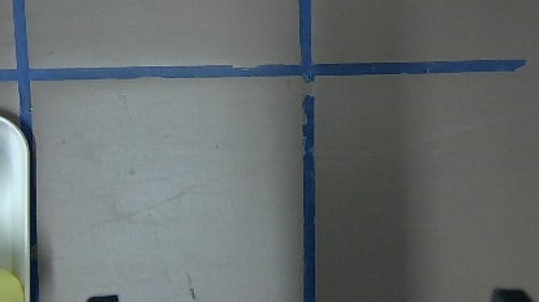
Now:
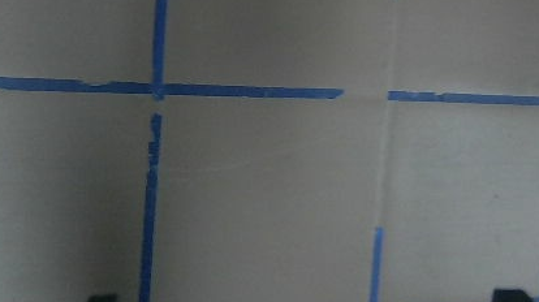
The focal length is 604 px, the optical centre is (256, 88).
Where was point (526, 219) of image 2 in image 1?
out of view
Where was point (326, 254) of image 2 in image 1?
[514, 247]
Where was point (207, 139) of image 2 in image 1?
[364, 120]
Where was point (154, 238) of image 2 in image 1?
[314, 222]
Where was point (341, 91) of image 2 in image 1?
[523, 62]
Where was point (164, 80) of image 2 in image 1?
[313, 60]
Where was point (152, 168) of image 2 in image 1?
[308, 151]
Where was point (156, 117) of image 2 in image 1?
[308, 99]
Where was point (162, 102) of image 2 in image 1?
[313, 83]
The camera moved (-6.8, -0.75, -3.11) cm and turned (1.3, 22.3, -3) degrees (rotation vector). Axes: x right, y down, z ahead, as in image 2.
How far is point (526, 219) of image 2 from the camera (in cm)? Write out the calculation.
Same point in image 1: out of view, so can't triangulate
Depth by eye ~ 70.8 cm
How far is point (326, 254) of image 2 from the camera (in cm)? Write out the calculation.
Same point in image 1: (514, 247)
Lens distortion: small
Corrected for the turn = (514, 247) rotated by (-1.3, -22.3, 3) degrees = (257, 255)
Parallax in x = 257 - 326 = -69 px
Pixels from centre = 257 - 256 = 1 px
Depth = (focal length * move right - pixels from centre * move ahead) / parallax = (604 * (-6.8) - 1 * (-3.11)) / (-69) = (-4107.2 - (-3.11)) / (-69) = -4104.09 / (-69) = 59.5 cm
